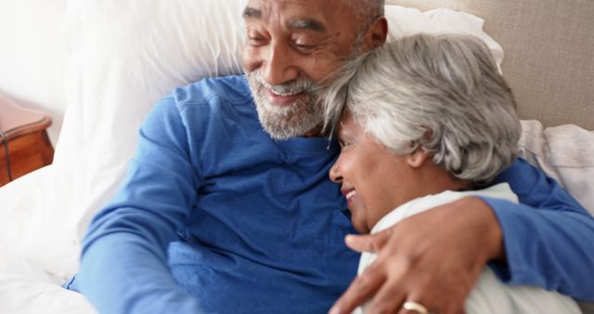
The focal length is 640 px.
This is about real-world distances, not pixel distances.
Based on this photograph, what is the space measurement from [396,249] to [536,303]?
236 mm

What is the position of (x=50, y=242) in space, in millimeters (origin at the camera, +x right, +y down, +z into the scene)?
(-581, 200, 1516)

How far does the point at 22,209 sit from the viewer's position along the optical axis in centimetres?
167

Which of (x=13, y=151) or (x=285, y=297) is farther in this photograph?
(x=13, y=151)

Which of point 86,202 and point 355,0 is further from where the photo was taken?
point 86,202

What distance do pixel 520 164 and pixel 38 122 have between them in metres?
1.55

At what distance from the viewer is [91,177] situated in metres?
1.49

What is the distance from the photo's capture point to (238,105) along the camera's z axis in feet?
4.40

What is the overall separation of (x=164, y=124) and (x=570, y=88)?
987mm

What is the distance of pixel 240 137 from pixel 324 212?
0.22 m

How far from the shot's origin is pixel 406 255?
0.88 metres

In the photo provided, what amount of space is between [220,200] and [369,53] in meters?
0.40

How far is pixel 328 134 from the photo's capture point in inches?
52.9

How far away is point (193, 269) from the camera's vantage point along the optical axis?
4.04 feet

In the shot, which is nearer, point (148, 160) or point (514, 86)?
point (148, 160)

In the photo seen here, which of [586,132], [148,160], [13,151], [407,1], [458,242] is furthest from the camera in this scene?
[13,151]

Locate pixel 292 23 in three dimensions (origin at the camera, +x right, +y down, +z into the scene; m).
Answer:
(-0.01, -0.25, 1.19)

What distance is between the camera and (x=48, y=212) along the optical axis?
1.56 meters

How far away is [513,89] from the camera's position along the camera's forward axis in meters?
1.64

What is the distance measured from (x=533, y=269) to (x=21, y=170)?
174 cm

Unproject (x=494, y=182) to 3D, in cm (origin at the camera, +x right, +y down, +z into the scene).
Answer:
(36, 5, 118)

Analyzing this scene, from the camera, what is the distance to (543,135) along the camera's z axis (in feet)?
4.73

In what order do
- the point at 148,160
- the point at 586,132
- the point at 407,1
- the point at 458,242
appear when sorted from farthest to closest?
1. the point at 407,1
2. the point at 586,132
3. the point at 148,160
4. the point at 458,242
